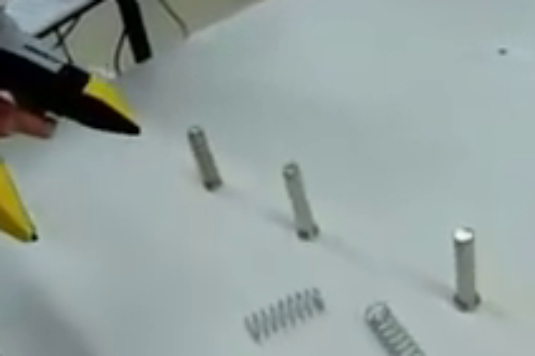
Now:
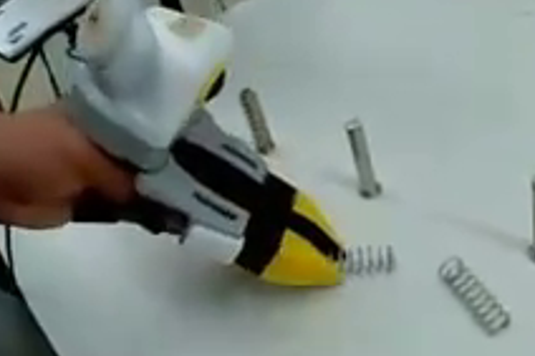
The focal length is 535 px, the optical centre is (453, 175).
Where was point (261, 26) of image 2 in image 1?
[217, 57]
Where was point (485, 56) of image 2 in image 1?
[431, 98]
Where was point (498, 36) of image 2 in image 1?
[446, 77]
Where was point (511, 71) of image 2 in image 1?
[454, 115]
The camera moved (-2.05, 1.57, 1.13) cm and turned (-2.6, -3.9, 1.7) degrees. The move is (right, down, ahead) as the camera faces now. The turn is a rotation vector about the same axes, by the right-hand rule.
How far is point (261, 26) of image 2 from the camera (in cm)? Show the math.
Same point in image 1: (217, 57)
Lens distortion: too large to triangulate
Depth: about 67.5 cm
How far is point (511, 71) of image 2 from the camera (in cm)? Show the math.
Same point in image 1: (454, 115)
Lens distortion: small
Without the rotation = (454, 115) rotated by (2.6, 3.9, -1.7) degrees = (488, 90)
Disparity in x = 488 - 511 = -23 px
Pixels from centre = 488 - 453 = 35 px
Depth = (focal length * move right - pixels from centre * move ahead) / disparity = (535 * (-2.05) - 35 * 1.13) / (-23) = (-1096.75 - 39.55) / (-23) = -1136.3 / (-23) = 49.4 cm
